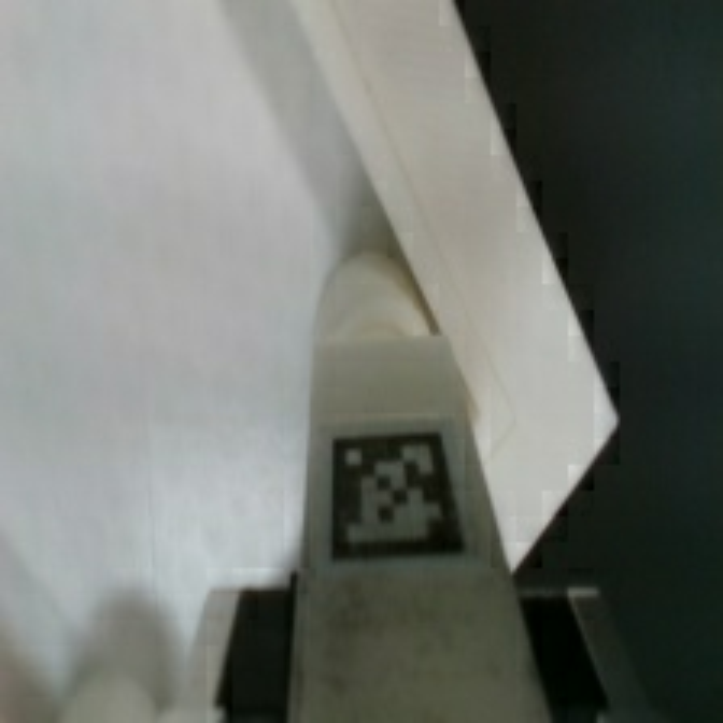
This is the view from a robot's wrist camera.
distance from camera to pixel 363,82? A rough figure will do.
About 11 centimeters.

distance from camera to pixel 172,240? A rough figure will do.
About 14 centimeters.

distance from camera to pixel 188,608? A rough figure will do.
About 16 centimeters.

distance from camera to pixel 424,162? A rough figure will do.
About 12 centimeters.

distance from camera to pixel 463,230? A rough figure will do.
About 12 centimeters.

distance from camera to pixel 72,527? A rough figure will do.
About 16 centimeters.

